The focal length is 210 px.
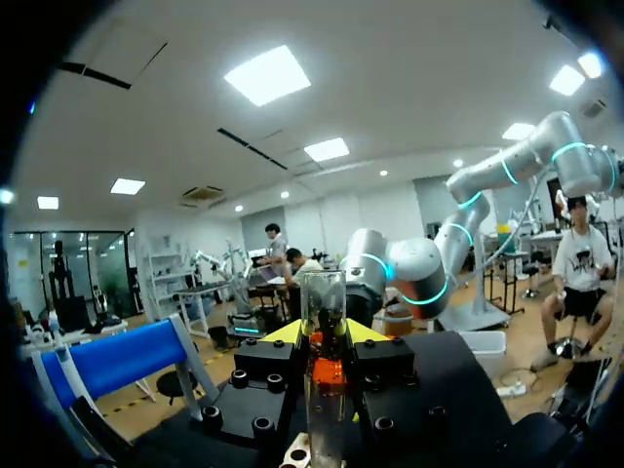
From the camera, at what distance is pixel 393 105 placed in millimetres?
2011

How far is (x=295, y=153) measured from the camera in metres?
3.05

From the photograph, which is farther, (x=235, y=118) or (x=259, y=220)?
(x=259, y=220)

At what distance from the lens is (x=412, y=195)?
4970 millimetres

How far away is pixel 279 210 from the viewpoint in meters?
5.80

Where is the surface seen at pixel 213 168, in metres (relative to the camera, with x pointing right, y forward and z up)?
(-1.740, 2.814, 1.211)

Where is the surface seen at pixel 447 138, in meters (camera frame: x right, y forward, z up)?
(2.210, 2.841, 1.867)

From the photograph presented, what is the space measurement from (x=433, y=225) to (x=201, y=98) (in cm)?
529.7

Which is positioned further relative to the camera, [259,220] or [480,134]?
[259,220]

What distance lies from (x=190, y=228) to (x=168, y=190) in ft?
5.73

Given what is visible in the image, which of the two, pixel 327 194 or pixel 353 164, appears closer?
pixel 353 164

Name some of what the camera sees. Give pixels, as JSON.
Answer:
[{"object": "tube", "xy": [324, 303]}]

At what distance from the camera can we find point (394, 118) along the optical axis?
229.7cm

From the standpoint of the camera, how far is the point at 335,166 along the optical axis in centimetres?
381.0

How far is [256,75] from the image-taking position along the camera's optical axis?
123.2 centimetres

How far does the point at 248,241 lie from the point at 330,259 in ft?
8.70

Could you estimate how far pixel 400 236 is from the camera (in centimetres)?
506.0

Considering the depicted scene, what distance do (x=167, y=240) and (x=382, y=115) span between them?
4.83 meters
